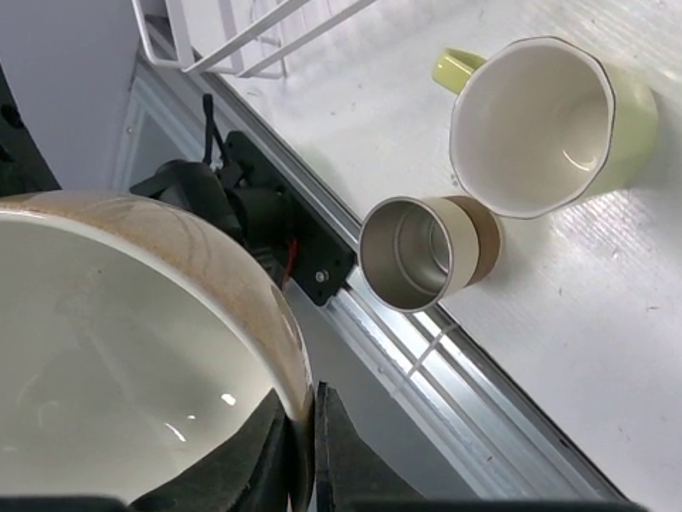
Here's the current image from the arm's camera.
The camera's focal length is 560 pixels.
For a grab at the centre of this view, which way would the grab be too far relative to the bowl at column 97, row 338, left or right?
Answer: Right.
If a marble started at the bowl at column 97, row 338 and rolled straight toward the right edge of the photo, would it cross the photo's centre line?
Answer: Yes.
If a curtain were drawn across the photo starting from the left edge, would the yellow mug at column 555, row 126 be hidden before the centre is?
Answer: No.
